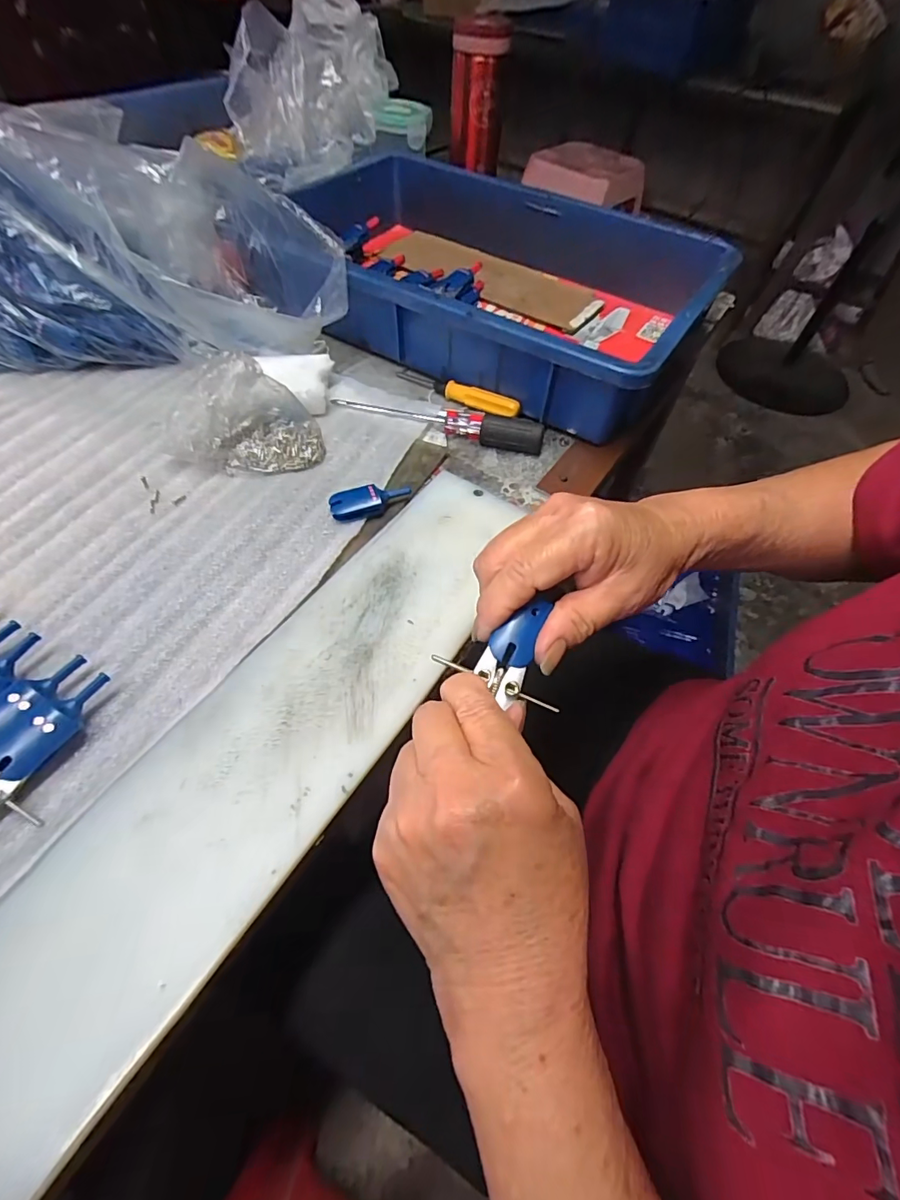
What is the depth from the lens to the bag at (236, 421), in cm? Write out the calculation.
Edges: (166, 433), (322, 434)
Actual size across the view ≈ 11.3 cm
Size in pixels = √((322 - 166)² + (434 - 433)²) = 156 px
Focal length ≈ 480 px
Distance = focal length × actual size / size in pixels = 480 × 11.3 / 156 = 34.8 cm
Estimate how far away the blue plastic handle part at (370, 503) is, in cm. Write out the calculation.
Edges: (329, 510), (411, 492)
Actual size across the view ≈ 6.0 cm
Size in pixels = √((411 - 329)² + (510 - 492)²) = 84 px
Distance = focal length × actual size / size in pixels = 480 × 6.0 / 84 = 34.3 cm
